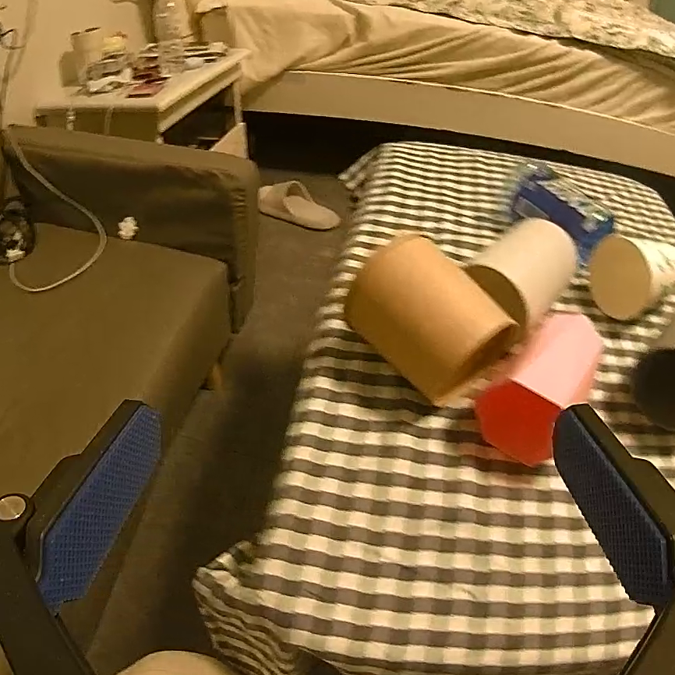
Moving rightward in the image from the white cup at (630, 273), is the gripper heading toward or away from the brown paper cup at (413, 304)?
Away from.
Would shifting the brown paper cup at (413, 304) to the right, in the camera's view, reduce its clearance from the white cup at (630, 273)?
Yes.
